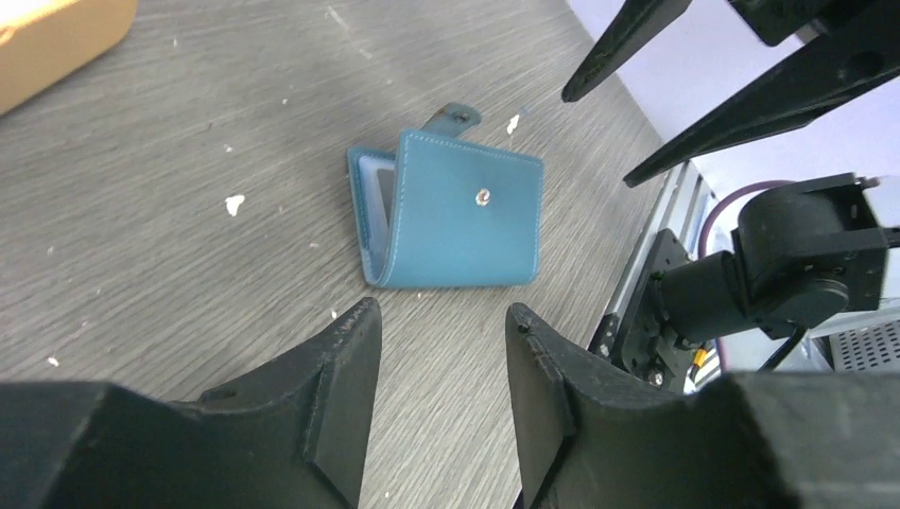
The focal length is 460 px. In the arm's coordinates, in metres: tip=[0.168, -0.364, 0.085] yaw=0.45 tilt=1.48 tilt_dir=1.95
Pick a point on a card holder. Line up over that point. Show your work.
Card holder: pixel (448, 235)
Going straight down, the gripper lands at: (345, 370)
Offset right in the image: about 0.027 m
Offset up in the image: about 0.061 m
Image right, in the arm's axes = (cos(yaw), sin(yaw)) = (cos(0.45), sin(0.45)) = (0.900, 0.435)
Image up, in the arm's axes = (-sin(yaw), cos(yaw)) = (-0.435, 0.900)
Move = offset right * image right + offset up * image up = 0.027 * (0.900, 0.435) + 0.061 * (-0.435, 0.900) = (-0.002, 0.067) m
Target = tip + move = (0.168, -0.364) + (-0.002, 0.067) = (0.166, -0.297) m
Distance to move = sqrt((-0.002)^2 + 0.067^2) = 0.067 m
Lined up before moving (within 0.02 m)? 0.067 >= 0.02, so no
